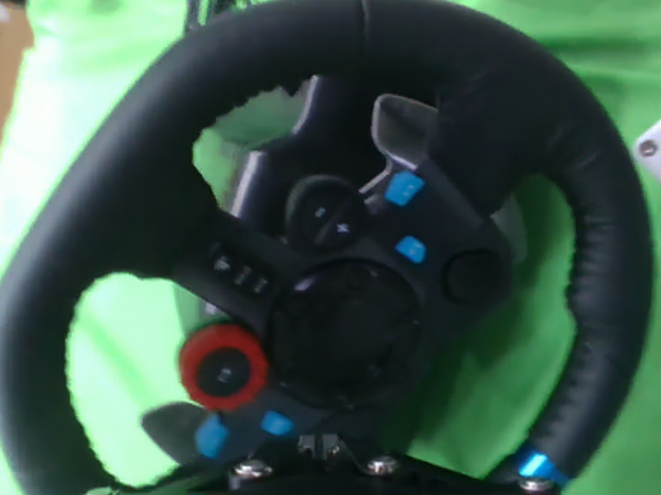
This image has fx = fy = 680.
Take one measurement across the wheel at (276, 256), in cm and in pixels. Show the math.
Real size ~ 24.9 cm
Edges: (1, 286), (646, 216)
Apparent size = sqrt((646 - 1)**2 + (286 - 216)**2) = 649 px
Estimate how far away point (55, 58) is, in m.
0.620
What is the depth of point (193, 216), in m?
0.254
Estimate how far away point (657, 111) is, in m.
0.360
